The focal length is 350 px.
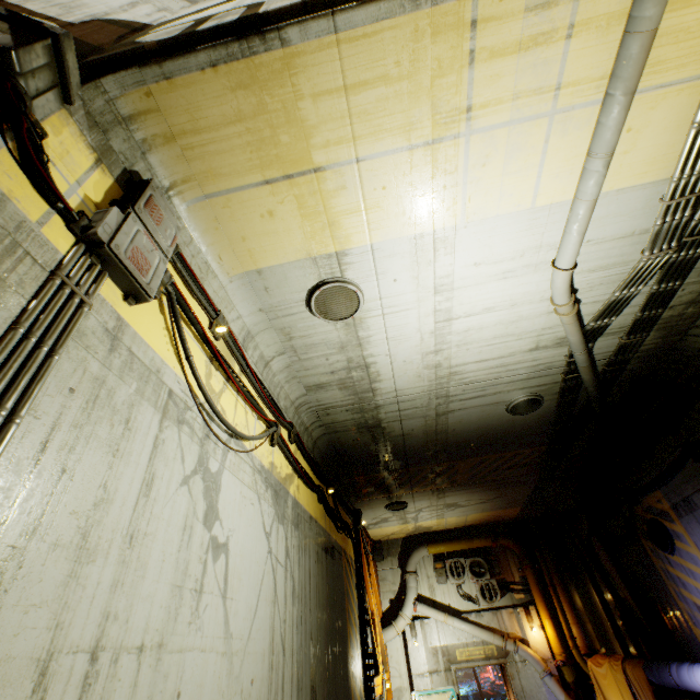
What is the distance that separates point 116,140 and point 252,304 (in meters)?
2.40

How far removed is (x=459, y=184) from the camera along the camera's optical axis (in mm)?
4094

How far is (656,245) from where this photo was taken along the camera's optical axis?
485cm

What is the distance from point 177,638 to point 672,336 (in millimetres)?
8820

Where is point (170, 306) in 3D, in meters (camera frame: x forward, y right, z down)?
(3.38, -1.74, -0.42)

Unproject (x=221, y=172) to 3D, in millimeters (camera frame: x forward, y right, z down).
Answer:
(3760, -1381, -1909)

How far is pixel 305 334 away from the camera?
572cm

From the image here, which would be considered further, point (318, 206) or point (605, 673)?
point (605, 673)

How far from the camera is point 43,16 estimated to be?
3.47 metres

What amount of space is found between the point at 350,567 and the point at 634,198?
409 inches

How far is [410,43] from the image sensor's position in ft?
10.2

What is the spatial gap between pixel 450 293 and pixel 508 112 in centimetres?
237

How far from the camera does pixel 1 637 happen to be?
165 cm

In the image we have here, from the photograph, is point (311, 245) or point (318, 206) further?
point (311, 245)

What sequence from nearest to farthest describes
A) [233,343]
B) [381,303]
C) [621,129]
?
[621,129] → [233,343] → [381,303]

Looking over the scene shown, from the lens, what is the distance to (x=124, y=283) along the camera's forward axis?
2818 mm

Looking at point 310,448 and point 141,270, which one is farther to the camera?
point 310,448

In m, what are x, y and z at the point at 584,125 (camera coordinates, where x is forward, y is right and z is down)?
(3.74, 2.51, -2.40)

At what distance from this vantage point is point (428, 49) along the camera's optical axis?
315 centimetres

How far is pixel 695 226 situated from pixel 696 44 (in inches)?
91.1

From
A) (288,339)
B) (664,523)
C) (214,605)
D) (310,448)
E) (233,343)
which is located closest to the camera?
(214,605)

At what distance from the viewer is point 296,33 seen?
2.99m

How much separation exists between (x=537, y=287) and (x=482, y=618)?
1447 cm
